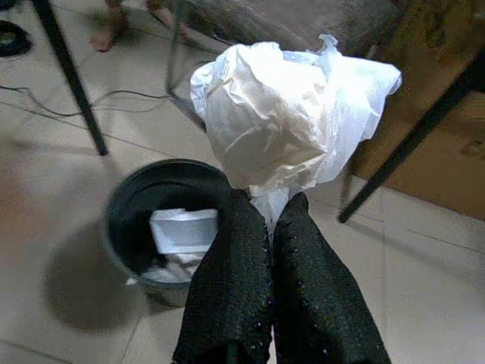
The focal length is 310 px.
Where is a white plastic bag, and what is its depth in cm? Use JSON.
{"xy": [286, 115], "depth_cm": 7.7}
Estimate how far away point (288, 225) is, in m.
0.075
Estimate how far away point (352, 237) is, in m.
0.809
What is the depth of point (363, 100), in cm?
8.8
